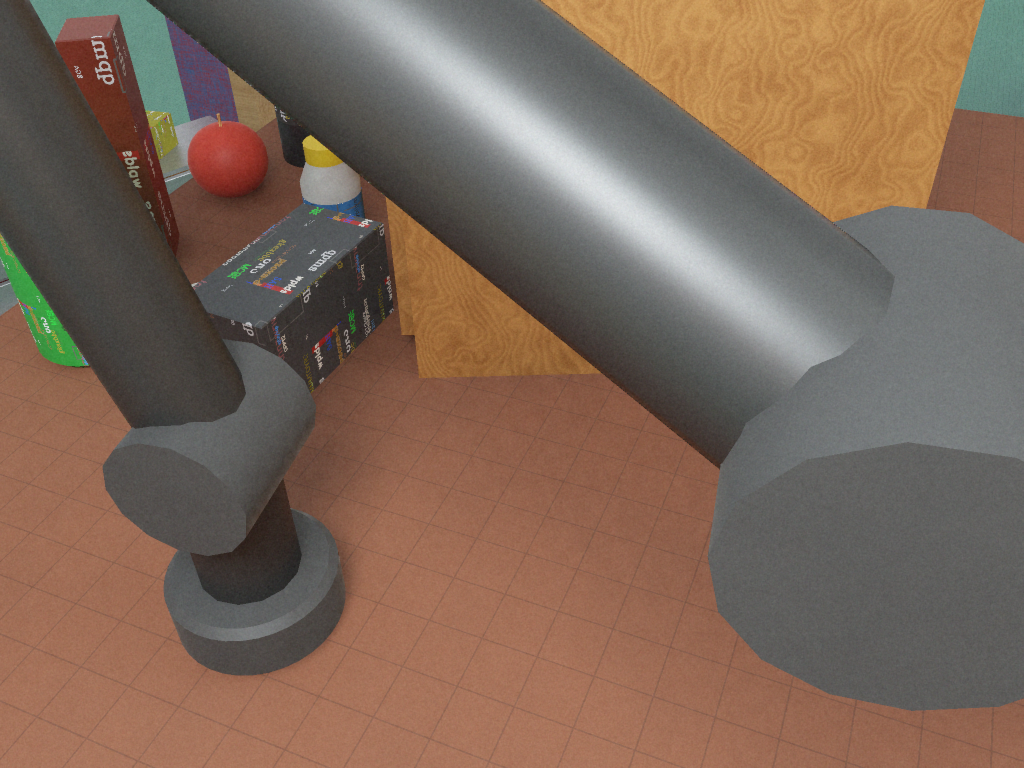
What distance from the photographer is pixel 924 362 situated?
5.91 inches

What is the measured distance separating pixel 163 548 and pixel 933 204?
64.2cm

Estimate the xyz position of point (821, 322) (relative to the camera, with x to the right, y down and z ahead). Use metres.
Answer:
(0.051, -0.010, 0.160)

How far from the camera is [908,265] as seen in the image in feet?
0.56

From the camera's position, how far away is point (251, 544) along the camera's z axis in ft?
1.41

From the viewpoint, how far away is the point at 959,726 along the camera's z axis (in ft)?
1.42

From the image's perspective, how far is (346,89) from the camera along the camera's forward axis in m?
0.18

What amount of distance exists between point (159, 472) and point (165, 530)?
1.45 inches

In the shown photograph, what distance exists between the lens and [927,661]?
0.16 m

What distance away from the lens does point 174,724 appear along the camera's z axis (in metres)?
0.44

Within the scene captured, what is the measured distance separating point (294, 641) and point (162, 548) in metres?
0.12

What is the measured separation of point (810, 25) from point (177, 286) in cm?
33.6

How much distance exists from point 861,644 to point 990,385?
0.165 feet

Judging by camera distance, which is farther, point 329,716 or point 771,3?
point 771,3

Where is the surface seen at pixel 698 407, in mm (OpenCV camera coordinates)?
(33, 4, 170)

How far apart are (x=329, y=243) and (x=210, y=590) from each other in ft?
0.84

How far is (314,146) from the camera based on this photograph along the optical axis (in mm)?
681

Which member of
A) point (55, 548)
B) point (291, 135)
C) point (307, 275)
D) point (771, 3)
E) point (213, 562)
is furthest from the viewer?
point (291, 135)

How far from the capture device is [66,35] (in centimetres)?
63.6

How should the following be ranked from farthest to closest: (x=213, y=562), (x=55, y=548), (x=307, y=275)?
(x=307, y=275), (x=55, y=548), (x=213, y=562)

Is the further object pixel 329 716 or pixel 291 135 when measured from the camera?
pixel 291 135

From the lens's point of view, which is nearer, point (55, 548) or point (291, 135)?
point (55, 548)

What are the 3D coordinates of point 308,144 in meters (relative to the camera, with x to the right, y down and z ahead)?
(-0.144, -0.169, 0.684)
